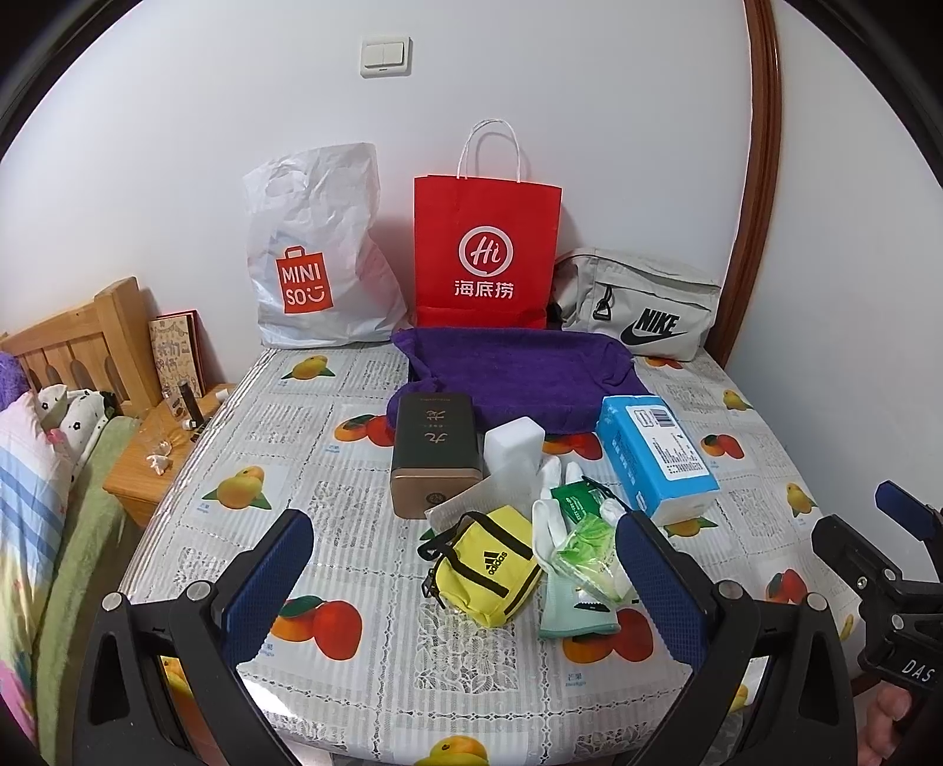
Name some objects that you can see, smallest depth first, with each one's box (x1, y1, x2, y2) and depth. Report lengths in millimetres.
- green plastic package: [550, 514, 631, 605], 267 mm
- yellow adidas bag: [418, 506, 541, 627], 281 mm
- white glove: [532, 456, 568, 573], 299 mm
- white sponge: [484, 417, 545, 474], 316 mm
- blue white box: [596, 395, 719, 526], 317 mm
- white plastic bag: [426, 461, 540, 534], 323 mm
- green plastic package: [551, 480, 605, 527], 340 mm
- white plastic bag: [243, 143, 406, 348], 465 mm
- red paper bag: [275, 246, 333, 314], 465 mm
- red paper bag: [414, 120, 562, 328], 531 mm
- purple towel: [387, 328, 648, 435], 531 mm
- beige nike bag: [553, 249, 720, 361], 567 mm

